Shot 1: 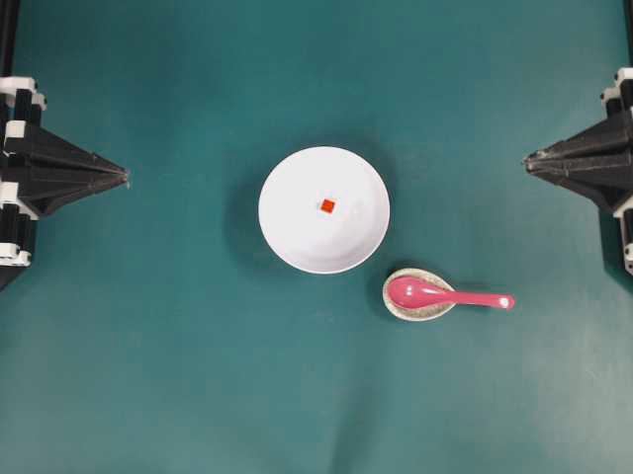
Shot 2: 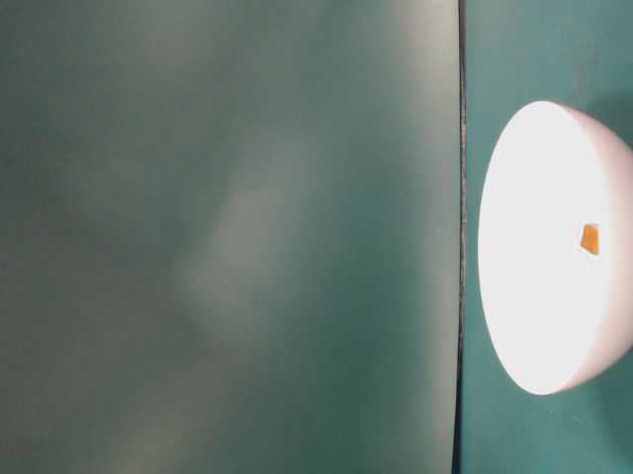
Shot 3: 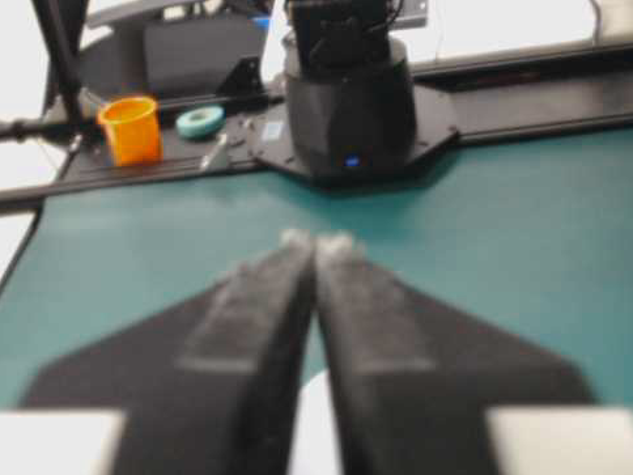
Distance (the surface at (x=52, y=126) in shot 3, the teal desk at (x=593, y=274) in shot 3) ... 603 mm.
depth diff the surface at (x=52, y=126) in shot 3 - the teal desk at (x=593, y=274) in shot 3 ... 311 mm.
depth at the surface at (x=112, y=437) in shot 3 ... 77 mm.
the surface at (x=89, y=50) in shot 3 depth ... 1584 mm.
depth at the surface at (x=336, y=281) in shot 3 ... 125 mm.
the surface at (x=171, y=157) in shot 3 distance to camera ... 877 mm.
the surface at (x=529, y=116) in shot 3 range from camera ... 840 mm.
